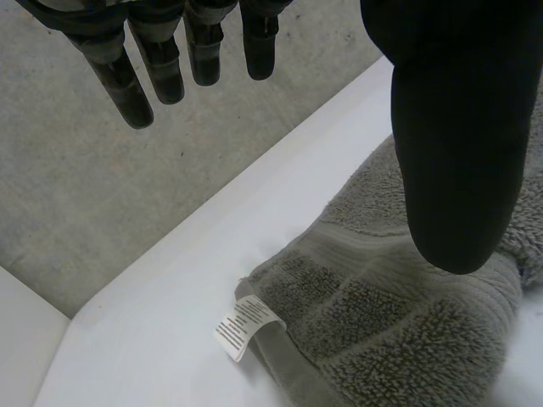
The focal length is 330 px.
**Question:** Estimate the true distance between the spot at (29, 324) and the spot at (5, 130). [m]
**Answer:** Estimated: 0.313 m.

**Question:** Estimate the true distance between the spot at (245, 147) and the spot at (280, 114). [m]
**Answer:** Estimated: 0.099 m.

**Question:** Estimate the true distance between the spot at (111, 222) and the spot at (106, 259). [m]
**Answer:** Estimated: 0.072 m.

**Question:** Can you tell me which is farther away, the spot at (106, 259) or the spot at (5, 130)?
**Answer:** The spot at (106, 259) is deeper.

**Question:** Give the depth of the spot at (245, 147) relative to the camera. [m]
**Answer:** About 0.669 m.

